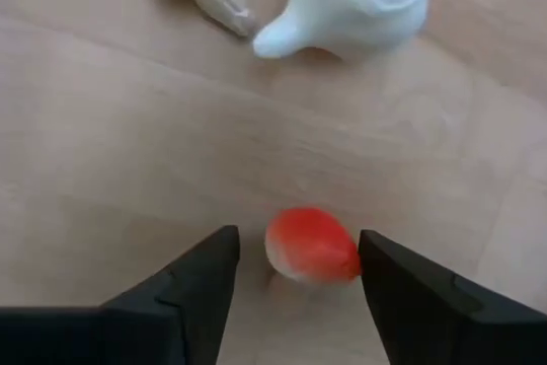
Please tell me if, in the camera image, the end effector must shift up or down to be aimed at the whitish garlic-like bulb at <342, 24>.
up
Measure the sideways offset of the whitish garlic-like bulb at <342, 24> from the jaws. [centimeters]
right 0.7
